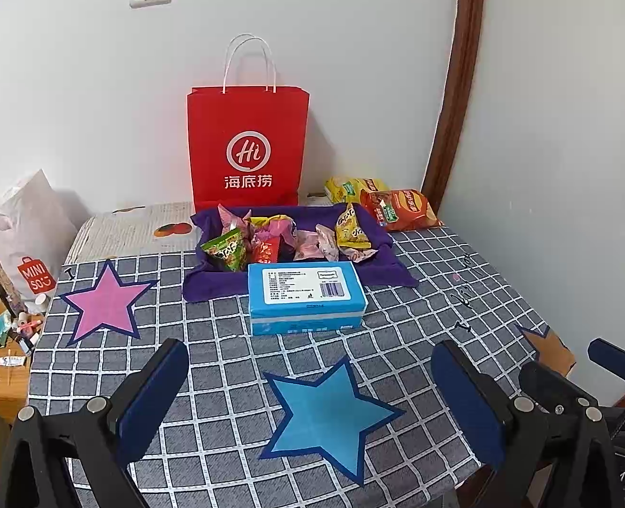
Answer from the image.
### Guess how far the point at <228, 64> is from the lens. Measure in meters. Round it.
0.50

### The point at <360, 356> or the point at <175, 257>: which one is farther away from the camera?
point at <175, 257>

### The point at <285, 280> to the point at <360, 356>, how far (meters)? Round it.
0.15

### What is the distance between the camera and the point at <259, 316> (meters)? Round it.
0.36

### From this vantage point, how far off is the point at <203, 305> (meters)? Round it.
0.41

### What's the distance between the point at <175, 257> and the point at <259, 316> (meters)? Round it.
0.23

